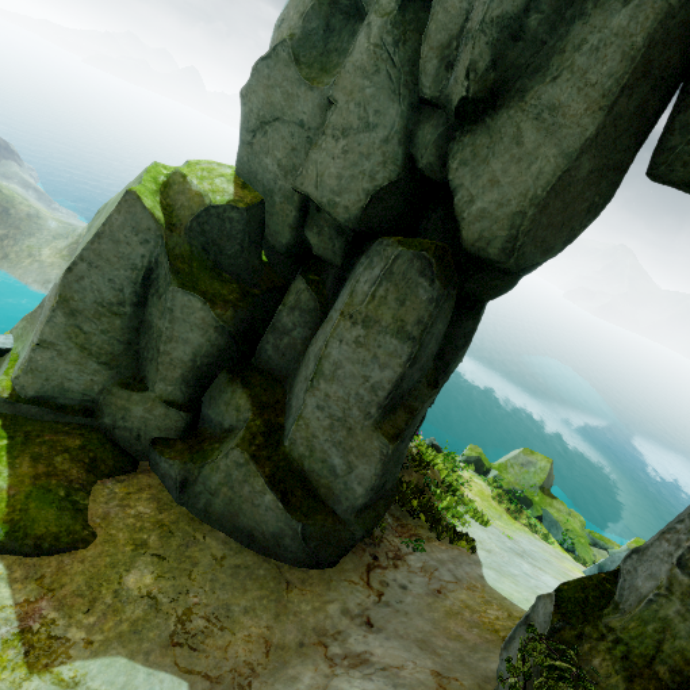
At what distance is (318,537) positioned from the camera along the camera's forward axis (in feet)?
28.4

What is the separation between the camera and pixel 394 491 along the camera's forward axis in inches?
381

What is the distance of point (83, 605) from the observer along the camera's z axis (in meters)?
6.65

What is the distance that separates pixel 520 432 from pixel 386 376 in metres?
74.2

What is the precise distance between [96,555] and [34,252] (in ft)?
131

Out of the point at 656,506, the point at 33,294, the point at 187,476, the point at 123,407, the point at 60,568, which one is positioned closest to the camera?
the point at 60,568

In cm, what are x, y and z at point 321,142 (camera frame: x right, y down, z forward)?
(-45, -389, 878)

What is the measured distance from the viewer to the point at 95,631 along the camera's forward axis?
6.39 meters

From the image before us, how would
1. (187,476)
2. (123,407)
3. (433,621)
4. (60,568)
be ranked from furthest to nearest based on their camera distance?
1. (123,407)
2. (187,476)
3. (433,621)
4. (60,568)

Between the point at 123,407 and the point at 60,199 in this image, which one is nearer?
the point at 123,407

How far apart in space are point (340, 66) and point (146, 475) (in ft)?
30.2

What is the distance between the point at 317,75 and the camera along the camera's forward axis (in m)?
8.81

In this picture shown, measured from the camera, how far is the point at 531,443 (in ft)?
239

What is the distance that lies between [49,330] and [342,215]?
6.67 metres

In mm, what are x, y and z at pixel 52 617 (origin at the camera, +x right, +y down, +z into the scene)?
(-4448, 4163, 6341)

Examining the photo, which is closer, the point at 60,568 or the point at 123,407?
the point at 60,568

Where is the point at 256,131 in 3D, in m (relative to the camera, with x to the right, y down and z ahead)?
(-1.96, -4.68, 10.08)

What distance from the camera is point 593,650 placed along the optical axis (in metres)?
4.04

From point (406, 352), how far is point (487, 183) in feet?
10.5

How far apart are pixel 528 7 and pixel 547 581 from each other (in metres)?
12.1

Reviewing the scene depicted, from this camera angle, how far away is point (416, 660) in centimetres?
662

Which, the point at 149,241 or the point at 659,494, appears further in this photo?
the point at 659,494

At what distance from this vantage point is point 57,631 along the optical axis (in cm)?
621
